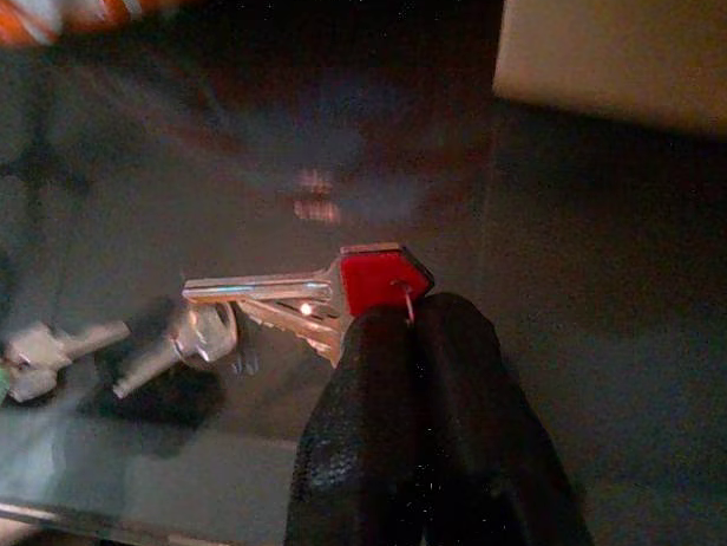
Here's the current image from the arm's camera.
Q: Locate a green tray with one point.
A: I don't see a green tray.
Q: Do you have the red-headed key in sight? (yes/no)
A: Yes.
